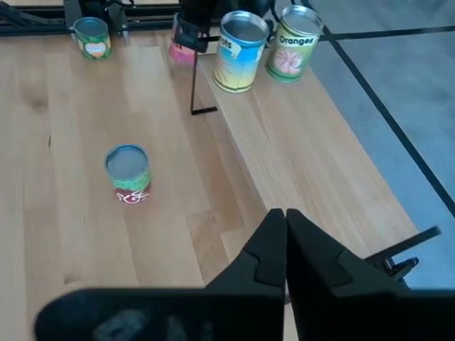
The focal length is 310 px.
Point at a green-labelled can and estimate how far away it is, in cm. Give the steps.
Pixel: (92, 34)
Opposite edges: (77, 41), (108, 35)
Size in pixels = √((108 - 77)² + (41 - 35)²) = 32 px
Real size ≈ 6.2 cm
Distance from the camera = focal length × real size / size in pixels = 310 × 6.2 / 32 = 60.1 cm
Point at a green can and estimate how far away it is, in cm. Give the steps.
Pixel: (300, 26)
Opposite edges: (275, 38), (312, 49)
Size in pixels = √((312 - 275)² + (49 - 38)²) = 39 px
Real size ≈ 6.3 cm
Distance from the camera = focal length × real size / size in pixels = 310 × 6.3 / 39 = 50.1 cm
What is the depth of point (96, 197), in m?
0.50
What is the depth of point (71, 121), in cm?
56.7
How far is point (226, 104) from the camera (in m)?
0.47
